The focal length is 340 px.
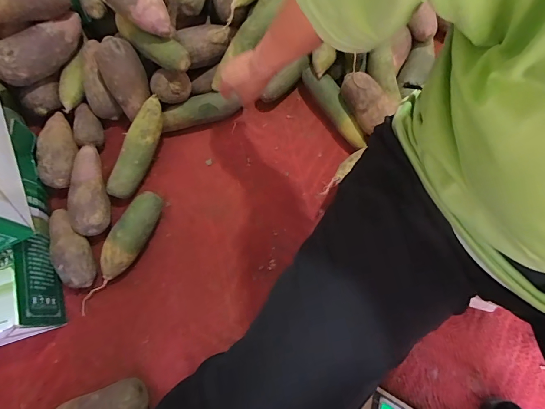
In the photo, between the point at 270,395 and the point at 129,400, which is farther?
the point at 129,400

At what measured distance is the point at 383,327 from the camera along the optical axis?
318mm

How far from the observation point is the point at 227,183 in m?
0.71

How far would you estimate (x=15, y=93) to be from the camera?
0.73 meters

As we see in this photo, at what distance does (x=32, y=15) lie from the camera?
2.083ft

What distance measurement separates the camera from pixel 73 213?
0.61 meters

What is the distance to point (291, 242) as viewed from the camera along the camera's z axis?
0.68 metres

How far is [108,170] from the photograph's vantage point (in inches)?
27.75

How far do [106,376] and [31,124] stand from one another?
0.56 metres

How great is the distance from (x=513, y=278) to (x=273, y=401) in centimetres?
22.8

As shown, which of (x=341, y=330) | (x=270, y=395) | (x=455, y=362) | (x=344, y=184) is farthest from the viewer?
(x=455, y=362)

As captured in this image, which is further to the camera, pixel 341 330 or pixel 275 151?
pixel 275 151

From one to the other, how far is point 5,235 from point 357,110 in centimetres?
60.9

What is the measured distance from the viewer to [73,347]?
2.035 feet

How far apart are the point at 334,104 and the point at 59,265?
0.59 m

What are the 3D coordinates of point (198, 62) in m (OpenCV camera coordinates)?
(-0.148, -0.282, 0.684)

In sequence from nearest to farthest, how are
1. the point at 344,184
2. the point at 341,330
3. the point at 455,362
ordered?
the point at 341,330 < the point at 344,184 < the point at 455,362

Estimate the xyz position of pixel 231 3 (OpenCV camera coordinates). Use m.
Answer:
(-0.077, -0.377, 0.647)

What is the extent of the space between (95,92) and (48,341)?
1.554 ft

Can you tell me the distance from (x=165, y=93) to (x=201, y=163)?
15.0 cm

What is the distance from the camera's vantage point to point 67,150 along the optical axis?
66.2 centimetres

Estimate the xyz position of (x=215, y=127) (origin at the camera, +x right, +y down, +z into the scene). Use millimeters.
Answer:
(-122, -165, 740)

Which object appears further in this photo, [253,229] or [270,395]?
[253,229]
